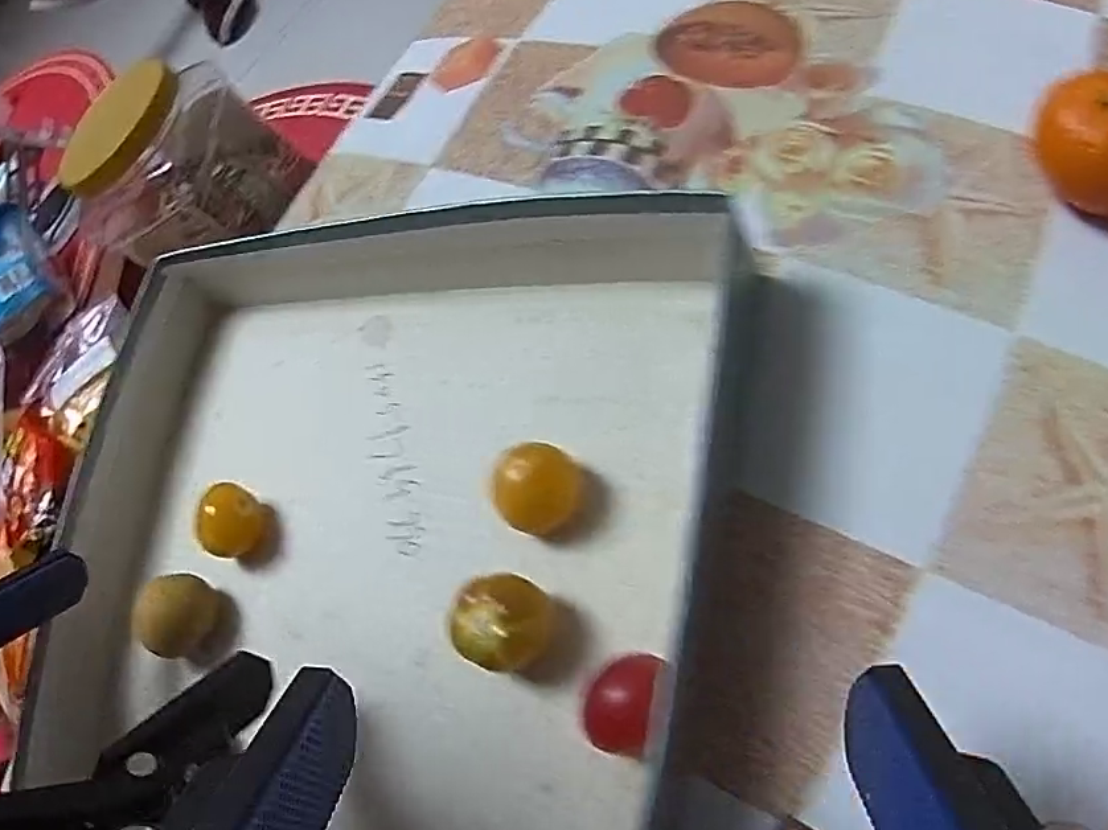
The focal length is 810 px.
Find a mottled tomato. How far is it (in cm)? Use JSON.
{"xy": [499, 621], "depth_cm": 17.4}
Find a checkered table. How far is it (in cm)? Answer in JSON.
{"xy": [1079, 493], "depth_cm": 16.0}
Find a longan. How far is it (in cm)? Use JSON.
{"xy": [177, 615], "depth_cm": 21.4}
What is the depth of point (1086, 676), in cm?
14.7
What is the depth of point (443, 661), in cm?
19.8
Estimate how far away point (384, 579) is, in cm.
21.2
